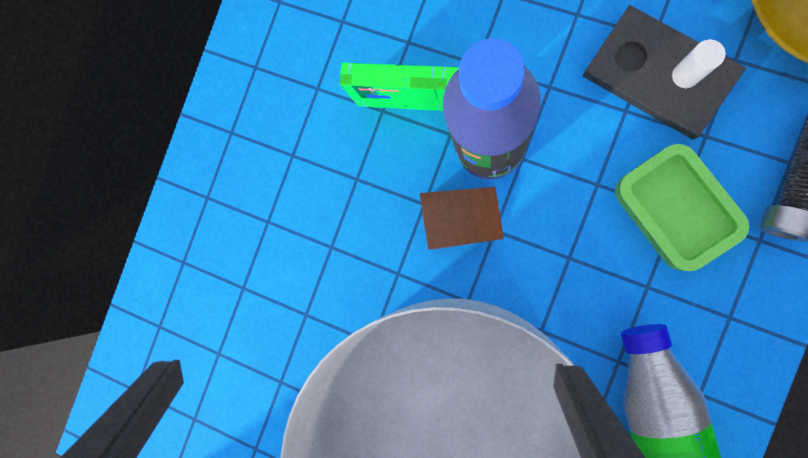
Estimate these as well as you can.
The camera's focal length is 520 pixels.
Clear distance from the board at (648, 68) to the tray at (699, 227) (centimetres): 1.1
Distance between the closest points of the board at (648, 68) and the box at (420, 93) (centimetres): 8.4
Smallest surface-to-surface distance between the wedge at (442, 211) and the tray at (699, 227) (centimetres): 8.7
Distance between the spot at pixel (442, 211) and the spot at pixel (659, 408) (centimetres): 19.3
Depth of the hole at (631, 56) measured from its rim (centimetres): 0.7
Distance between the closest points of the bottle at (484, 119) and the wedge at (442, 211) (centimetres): 0.6
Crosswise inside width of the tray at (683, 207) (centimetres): 4.3
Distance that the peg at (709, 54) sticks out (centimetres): 4.0
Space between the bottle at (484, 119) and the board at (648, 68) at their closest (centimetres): 5.9
